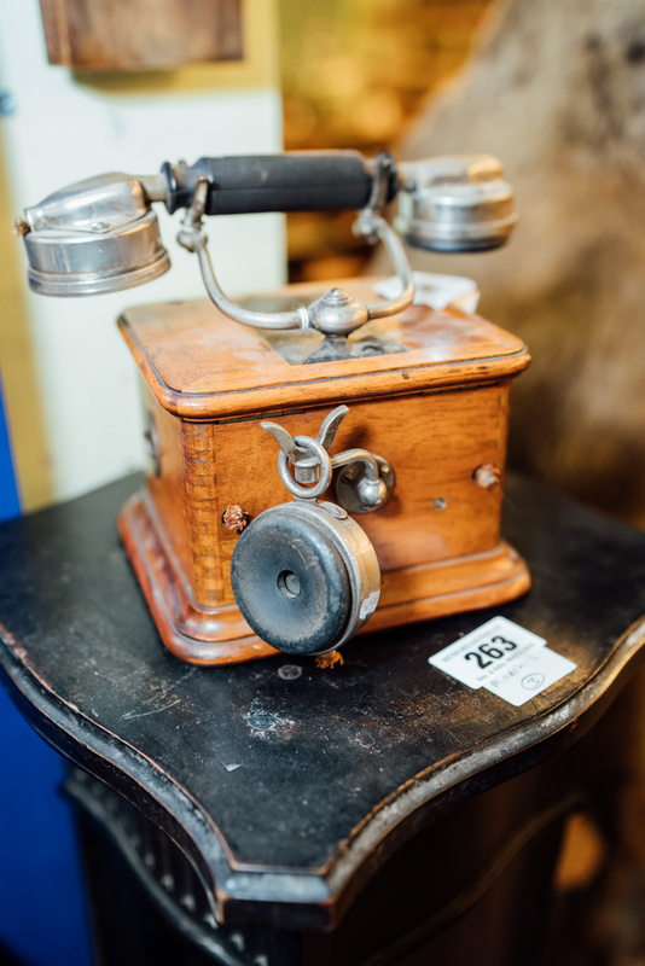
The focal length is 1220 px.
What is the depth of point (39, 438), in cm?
83.7
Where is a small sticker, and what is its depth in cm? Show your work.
Location: (504, 661)
Opposite edges: (429, 657), (574, 669)
Size in pixels = √((574 − 429)² + (669 − 657)²) = 145 px
Actual size ≈ 7.8 cm
Depth = focal length × actual size ÷ size in pixels = 1220 × 7.8 ÷ 145 = 65.6 cm
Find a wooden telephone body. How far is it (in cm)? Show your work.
Location: (384, 418)
Opposite edges: (149, 472), (504, 447)
Size in pixels = √((504 − 149)² + (472 − 447)²) = 356 px
Actual size ≈ 19.2 cm
Depth = focal length × actual size ÷ size in pixels = 1220 × 19.2 ÷ 356 = 65.8 cm
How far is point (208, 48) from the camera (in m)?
0.782
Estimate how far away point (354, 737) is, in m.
0.601
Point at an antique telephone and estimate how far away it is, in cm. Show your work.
Location: (300, 405)
Opposite edges: (227, 158), (372, 626)
Size in pixels = √((372 − 227)² + (626 − 158)²) = 490 px
Actual size ≈ 26.0 cm
Depth = focal length × actual size ÷ size in pixels = 1220 × 26.0 ÷ 490 = 64.7 cm
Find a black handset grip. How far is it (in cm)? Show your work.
Location: (278, 182)
Opposite edges: (169, 185), (394, 178)
Size in pixels = √((394 − 169)² + (185 − 178)²) = 225 px
Actual size ≈ 12.7 cm
Depth = focal length × actual size ÷ size in pixels = 1220 × 12.7 ÷ 225 = 68.9 cm
